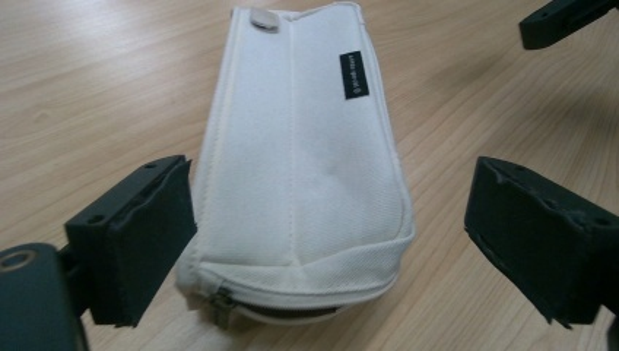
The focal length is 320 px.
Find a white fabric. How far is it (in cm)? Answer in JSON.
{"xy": [300, 243], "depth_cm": 13.1}
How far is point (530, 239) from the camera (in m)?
0.072
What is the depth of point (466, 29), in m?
0.339
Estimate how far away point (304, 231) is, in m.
0.134
